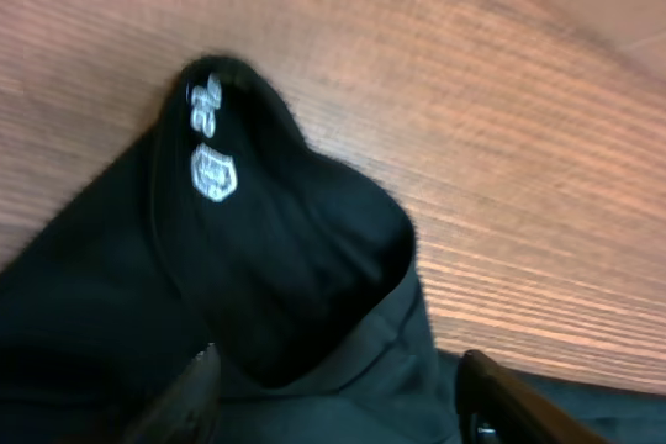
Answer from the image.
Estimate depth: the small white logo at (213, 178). About 145 mm from the camera.
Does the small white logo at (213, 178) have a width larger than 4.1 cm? no
